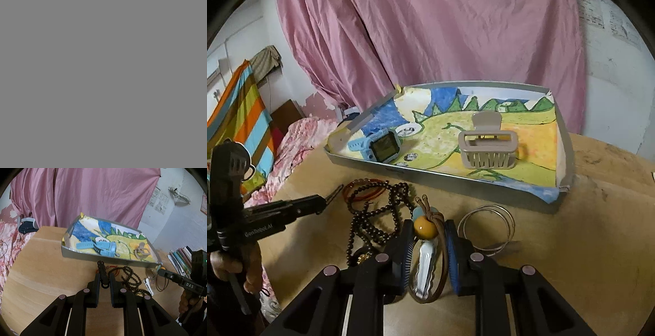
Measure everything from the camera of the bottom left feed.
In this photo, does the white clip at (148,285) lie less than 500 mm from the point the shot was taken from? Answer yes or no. yes
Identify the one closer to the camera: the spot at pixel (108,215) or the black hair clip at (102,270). the black hair clip at (102,270)
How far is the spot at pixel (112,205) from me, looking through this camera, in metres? 0.667 m
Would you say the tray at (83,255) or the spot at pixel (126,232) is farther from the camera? the spot at pixel (126,232)
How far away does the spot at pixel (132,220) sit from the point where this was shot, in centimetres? 77.7 cm
